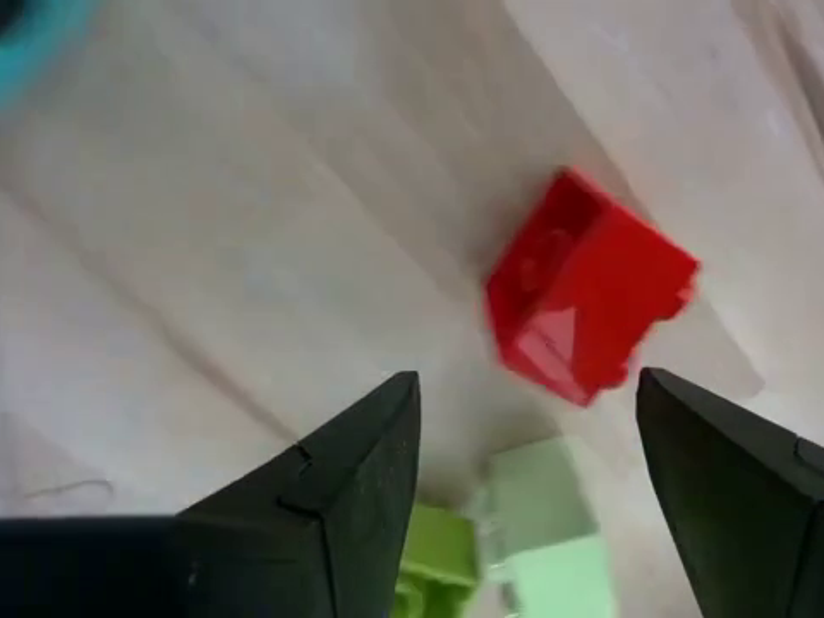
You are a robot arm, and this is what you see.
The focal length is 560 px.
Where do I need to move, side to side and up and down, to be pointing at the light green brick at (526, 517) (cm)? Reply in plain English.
Adjust 0.2 centimetres to the left and 2.8 centimetres down.
